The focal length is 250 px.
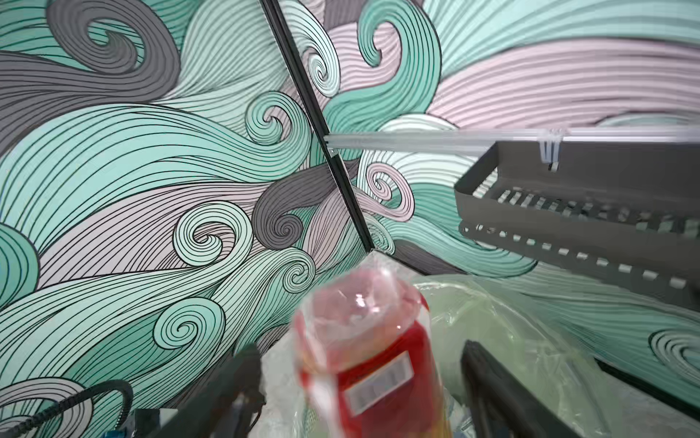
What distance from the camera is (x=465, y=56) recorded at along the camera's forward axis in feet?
1.105

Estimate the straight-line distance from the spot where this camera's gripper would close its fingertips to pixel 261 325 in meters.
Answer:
0.739

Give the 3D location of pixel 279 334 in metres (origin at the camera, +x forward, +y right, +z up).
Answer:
(0.769, -0.249, -0.347)

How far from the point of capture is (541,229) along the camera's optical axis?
225mm

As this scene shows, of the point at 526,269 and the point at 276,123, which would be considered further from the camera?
the point at 276,123

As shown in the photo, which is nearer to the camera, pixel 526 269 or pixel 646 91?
pixel 646 91

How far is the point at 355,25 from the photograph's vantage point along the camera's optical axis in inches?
17.45

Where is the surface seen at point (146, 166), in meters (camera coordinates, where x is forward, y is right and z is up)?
(0.493, -0.428, 0.092)

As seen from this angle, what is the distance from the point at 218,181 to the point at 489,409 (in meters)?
0.639

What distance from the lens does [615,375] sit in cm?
41.2

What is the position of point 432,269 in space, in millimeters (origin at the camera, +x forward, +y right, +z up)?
(699, 206, -143)

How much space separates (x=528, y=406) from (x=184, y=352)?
2.547ft

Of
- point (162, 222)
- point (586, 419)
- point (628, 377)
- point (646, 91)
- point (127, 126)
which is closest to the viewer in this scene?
point (586, 419)

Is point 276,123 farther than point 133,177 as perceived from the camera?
Yes

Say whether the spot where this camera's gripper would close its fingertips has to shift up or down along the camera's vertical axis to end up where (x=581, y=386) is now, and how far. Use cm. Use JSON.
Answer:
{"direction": "down", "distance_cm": 7.8}

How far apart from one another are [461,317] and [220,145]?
58.3cm

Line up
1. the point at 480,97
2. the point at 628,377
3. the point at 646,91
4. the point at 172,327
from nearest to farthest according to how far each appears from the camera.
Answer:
the point at 646,91 → the point at 480,97 → the point at 628,377 → the point at 172,327

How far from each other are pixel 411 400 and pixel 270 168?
0.642 meters

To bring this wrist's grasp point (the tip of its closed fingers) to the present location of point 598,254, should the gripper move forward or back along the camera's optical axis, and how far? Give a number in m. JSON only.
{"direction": "forward", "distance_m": 0.106}

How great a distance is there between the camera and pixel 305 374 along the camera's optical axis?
0.290ft

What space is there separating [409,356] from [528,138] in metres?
0.320

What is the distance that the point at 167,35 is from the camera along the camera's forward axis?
1.553ft

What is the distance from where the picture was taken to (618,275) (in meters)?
0.200

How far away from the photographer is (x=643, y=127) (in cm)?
24.7

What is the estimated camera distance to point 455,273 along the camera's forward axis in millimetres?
637

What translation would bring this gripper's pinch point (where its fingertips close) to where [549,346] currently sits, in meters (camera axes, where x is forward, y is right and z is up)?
(0.129, 0.173, -0.061)

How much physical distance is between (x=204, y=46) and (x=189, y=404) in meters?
0.647
